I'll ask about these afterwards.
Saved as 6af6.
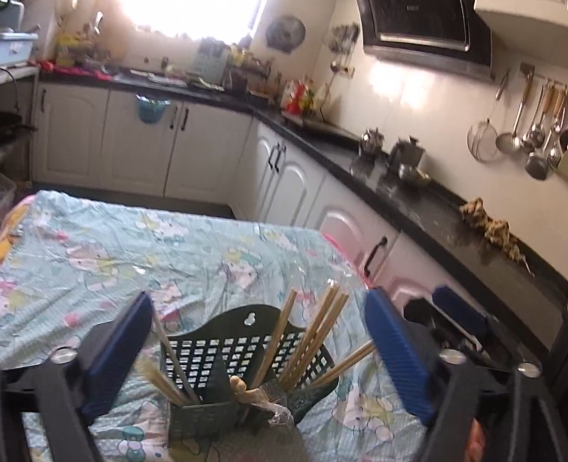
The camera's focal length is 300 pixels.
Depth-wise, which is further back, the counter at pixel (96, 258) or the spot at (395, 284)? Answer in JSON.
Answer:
{"result": "spot at (395, 284)"}
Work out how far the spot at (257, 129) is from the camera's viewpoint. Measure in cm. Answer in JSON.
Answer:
{"result_cm": 160.3}
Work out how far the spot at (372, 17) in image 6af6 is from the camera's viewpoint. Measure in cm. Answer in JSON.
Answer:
{"result_cm": 136.0}
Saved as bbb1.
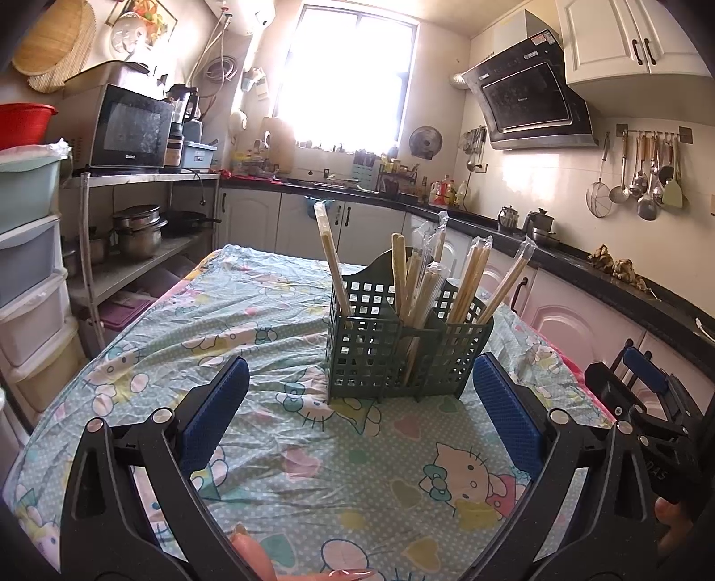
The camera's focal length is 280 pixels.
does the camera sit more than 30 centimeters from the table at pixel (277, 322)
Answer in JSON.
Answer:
{"result": true}
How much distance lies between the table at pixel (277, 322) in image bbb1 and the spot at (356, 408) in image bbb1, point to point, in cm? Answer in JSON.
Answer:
{"result_cm": 20.0}
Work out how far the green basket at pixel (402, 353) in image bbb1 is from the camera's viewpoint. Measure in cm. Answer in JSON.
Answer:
{"result_cm": 27.8}
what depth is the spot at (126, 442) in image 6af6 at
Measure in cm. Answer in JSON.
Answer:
{"result_cm": 23.7}
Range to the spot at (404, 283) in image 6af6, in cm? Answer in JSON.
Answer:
{"result_cm": 71.6}
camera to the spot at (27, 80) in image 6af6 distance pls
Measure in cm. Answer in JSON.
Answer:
{"result_cm": 97.4}
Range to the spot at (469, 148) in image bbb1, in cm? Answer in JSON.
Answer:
{"result_cm": 194.8}
